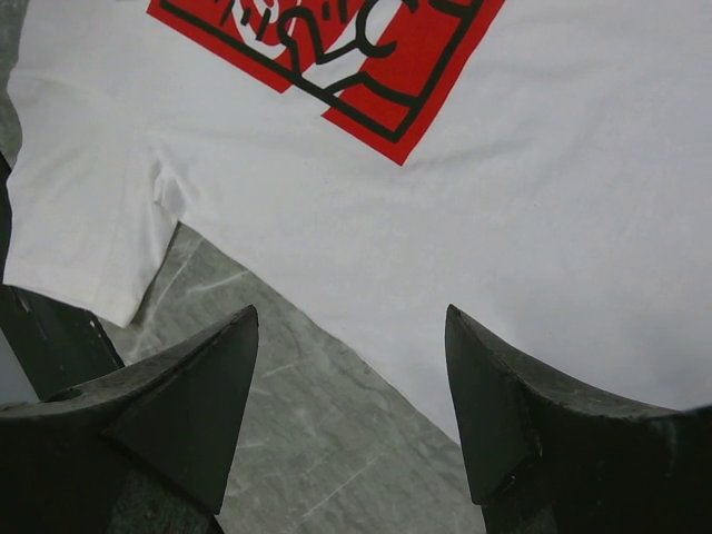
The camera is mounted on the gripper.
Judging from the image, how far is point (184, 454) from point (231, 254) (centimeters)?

24.7cm

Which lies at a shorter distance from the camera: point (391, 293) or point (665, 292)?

Point (665, 292)

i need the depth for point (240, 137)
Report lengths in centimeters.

31.5cm

